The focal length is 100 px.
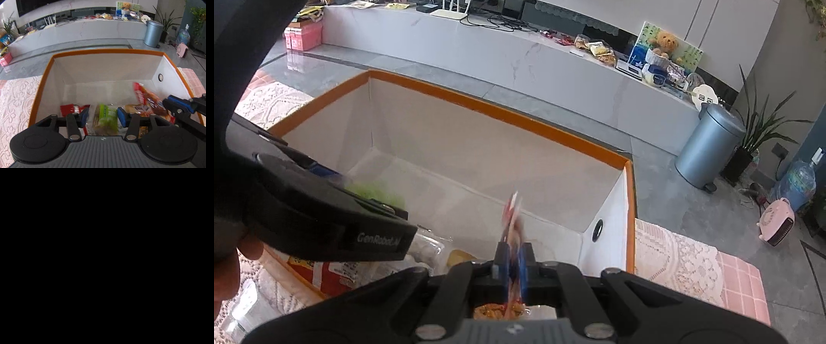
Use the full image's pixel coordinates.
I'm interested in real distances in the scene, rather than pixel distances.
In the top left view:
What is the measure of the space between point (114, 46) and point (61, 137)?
1296 mm

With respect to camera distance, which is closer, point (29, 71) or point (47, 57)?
point (29, 71)

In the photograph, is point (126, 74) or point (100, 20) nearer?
point (126, 74)

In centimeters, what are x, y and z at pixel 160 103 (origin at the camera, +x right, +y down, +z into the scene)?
(11.6, 3.5, 16.9)

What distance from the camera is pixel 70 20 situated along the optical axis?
1167 mm

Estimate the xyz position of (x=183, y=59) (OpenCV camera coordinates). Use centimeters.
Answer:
(134.7, -44.8, 114.4)

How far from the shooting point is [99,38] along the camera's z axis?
52.03 inches

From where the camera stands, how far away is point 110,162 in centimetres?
4.2

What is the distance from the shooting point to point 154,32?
106.1 centimetres

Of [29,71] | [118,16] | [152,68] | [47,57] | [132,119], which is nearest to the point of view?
[132,119]

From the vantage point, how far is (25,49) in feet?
3.857

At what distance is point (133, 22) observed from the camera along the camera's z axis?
3.709 feet

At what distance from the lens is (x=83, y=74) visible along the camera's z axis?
0.839 ft

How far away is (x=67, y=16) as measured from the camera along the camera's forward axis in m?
1.164

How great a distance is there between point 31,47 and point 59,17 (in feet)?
2.227

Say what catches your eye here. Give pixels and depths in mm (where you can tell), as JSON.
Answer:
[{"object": "blurred green-and-clear plastic snack packet", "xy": [107, 116]}, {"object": "open orange-rimmed white cardboard box", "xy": [103, 51], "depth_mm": 206}]

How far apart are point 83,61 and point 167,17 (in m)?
1.984

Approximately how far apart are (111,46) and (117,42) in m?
0.150
